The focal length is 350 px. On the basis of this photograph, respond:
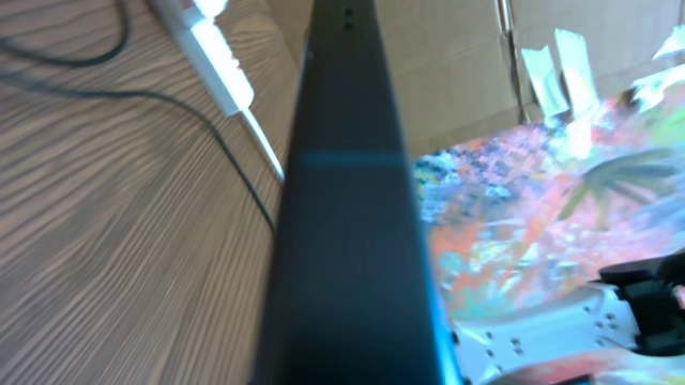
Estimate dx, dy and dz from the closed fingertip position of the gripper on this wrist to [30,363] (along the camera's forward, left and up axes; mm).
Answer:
(77, 155, -51)

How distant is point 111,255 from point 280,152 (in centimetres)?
33.0

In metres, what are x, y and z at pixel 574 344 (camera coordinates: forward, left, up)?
(0.365, -0.245, -0.161)

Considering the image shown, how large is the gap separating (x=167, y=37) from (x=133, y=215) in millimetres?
203

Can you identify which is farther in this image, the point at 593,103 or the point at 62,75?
the point at 593,103

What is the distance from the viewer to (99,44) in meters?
0.27

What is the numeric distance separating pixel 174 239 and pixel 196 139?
0.11m

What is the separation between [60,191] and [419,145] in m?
0.77

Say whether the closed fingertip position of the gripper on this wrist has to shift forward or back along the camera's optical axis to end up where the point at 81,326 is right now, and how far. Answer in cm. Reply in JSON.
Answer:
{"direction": "forward", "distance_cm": 10.3}

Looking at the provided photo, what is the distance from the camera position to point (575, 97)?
0.79m

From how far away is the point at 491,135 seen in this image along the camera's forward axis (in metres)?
0.85

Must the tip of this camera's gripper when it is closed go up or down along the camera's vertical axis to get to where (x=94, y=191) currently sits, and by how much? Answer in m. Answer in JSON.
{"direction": "up", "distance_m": 0.034}

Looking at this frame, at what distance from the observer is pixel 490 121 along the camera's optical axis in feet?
2.72

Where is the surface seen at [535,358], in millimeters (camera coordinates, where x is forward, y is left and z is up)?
(366, -204, -176)

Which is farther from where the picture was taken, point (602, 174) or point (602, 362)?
point (602, 174)

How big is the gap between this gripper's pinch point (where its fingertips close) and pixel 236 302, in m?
0.27

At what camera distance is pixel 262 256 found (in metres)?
0.40

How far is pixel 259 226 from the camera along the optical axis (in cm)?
41.6

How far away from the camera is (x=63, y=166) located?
21.6 centimetres

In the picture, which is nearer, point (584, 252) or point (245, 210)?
point (245, 210)

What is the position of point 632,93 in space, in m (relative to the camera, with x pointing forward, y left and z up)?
(0.788, -0.661, 0.228)

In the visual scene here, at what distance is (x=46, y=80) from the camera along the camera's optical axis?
0.22 m

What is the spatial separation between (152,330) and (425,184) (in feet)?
2.64

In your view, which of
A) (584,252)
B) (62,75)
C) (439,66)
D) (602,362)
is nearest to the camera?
(62,75)

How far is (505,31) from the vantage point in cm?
71.6

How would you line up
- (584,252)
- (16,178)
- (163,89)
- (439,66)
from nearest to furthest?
(16,178), (163,89), (439,66), (584,252)

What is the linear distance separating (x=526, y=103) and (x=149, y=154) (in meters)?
0.80
